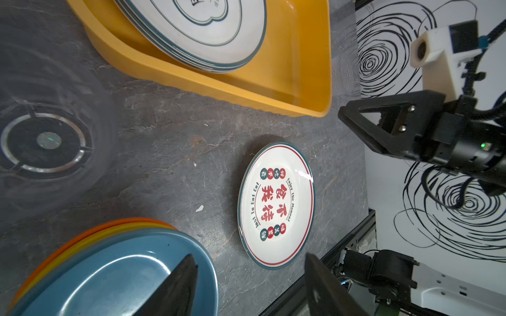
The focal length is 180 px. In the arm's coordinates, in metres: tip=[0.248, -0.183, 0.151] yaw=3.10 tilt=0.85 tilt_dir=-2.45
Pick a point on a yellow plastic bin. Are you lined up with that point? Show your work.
Yellow plastic bin: at (283, 82)
Where the gripper would land if lowered vertically: (167, 213)
Offset right in the picture ≈ 0.207 m
Offset up in the picture ≈ 0.208 m
Picture right, in the arm's axes = (cos(yaw), sin(yaw)) = (cos(3.10), sin(3.10)) = (-0.999, 0.042)
Picture up, in the arm's axes = (-sin(yaw), cos(yaw)) = (-0.042, -0.999)
Move = offset right × picture right + offset up × picture up = 0.207 × (-0.999, 0.042) + 0.208 × (-0.042, -0.999) = (-0.216, -0.199) m
New position = tip + move = (0.248, -0.183) + (-0.216, -0.199) = (0.032, -0.382) m
Distance to move = √((-0.216)² + (-0.199)²) = 0.294 m
Lined up (within 0.02 m)? 0.294 ≥ 0.02, so no
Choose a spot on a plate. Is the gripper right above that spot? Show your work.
Plate: at (276, 193)
Where the gripper would land if lowered vertically: (167, 213)
Offset right in the picture ≈ 0.183 m
Offset up in the picture ≈ 0.009 m
Picture right, in the arm's axes = (cos(yaw), sin(yaw)) = (cos(3.10), sin(3.10)) = (-0.999, 0.042)
Picture up, in the arm's axes = (-sin(yaw), cos(yaw)) = (-0.042, -0.999)
Move = offset right × picture right + offset up × picture up = 0.183 × (-0.999, 0.042) + 0.009 × (-0.042, -0.999) = (-0.183, -0.001) m
New position = tip + move = (0.248, -0.183) + (-0.183, -0.001) = (0.065, -0.184) m
Distance to move = √((-0.183)² + (-0.001)²) = 0.183 m
Lined up (within 0.02 m)? 0.183 ≥ 0.02, so no
